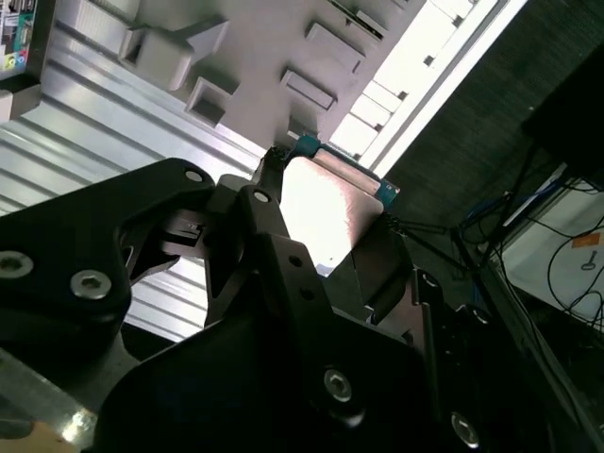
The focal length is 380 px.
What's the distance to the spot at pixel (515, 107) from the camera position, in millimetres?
1184 millimetres
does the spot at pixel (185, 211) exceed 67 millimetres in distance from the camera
Yes
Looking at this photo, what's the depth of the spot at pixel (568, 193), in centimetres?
118.8 centimetres
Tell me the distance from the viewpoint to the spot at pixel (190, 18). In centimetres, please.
34.3 centimetres
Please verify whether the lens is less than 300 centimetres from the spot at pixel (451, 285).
Yes
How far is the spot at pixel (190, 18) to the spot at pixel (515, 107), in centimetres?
116.9 centimetres
